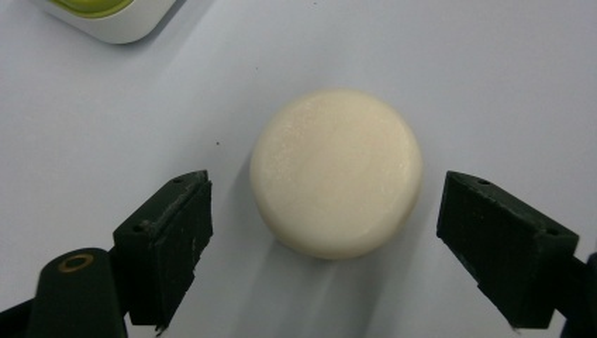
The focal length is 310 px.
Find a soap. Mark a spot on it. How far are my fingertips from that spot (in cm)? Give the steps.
Where the fingertips would meet: at (326, 186), depth ≈ 11.2 cm
Soap: at (337, 172), depth ≈ 10.9 cm
Ahead = object depth - fingertip depth = 10.9 - 11.2 = -0.3 cm
Right of the fingertips ≈ 0.4 cm
Down from the fingertips ≈ -0.5 cm
Distance = sqrt(ahead^2 + right^2 + down^2) = sqrt((-0.3)^2 + 0.4^2 + (-0.5)^2) = 0.7 cm
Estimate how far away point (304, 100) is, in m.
0.12
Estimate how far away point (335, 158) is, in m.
0.11
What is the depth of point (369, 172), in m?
0.11
